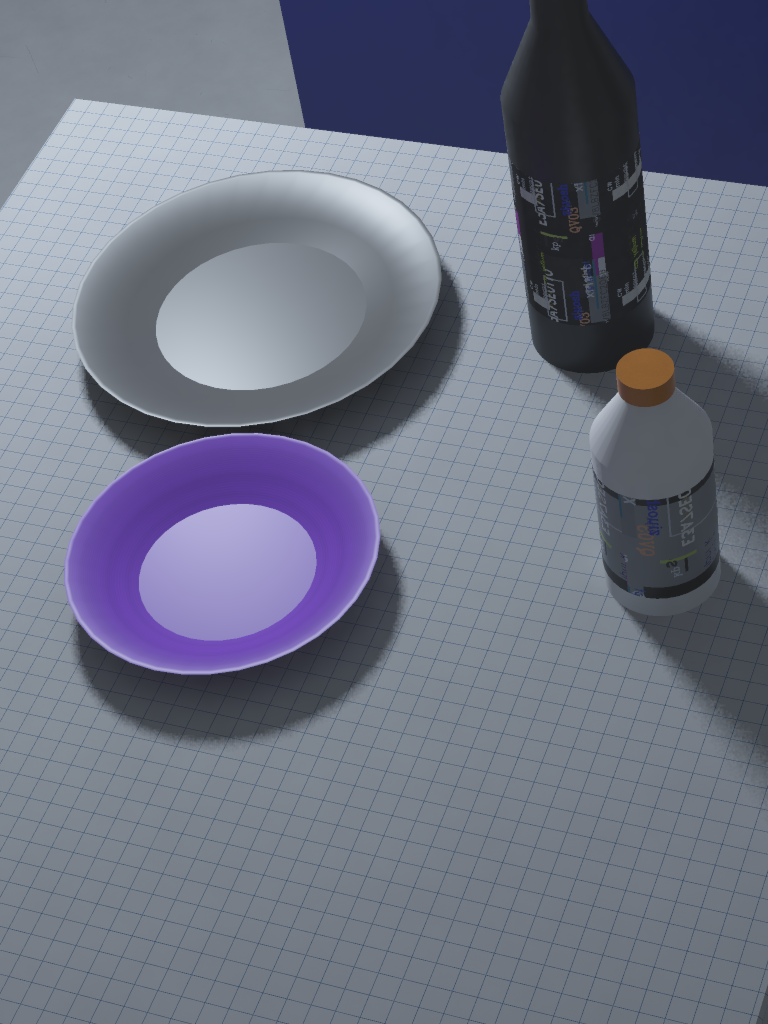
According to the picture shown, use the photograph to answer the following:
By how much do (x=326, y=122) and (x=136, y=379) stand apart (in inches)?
27.76

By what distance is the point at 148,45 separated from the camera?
2853 mm

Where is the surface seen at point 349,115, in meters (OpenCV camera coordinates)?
(-0.030, -0.345, 2.183)

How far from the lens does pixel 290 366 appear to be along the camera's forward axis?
1.555 m

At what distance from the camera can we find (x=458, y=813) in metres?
1.314

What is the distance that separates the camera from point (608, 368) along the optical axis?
4.981 ft

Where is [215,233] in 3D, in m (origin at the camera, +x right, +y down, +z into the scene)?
(-0.110, -0.183, 1.643)

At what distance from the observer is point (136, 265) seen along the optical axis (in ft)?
5.330

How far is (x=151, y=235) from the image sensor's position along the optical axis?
1.637 meters

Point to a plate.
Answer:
(221, 553)

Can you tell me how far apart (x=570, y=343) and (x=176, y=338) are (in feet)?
0.843

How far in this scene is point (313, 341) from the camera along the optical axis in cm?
156.8

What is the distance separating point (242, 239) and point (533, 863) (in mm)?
532

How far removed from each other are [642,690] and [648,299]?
274mm

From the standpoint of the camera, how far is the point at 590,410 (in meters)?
1.499

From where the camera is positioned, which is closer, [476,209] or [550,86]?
[550,86]

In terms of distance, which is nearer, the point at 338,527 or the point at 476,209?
the point at 338,527

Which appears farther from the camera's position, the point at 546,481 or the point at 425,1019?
the point at 546,481
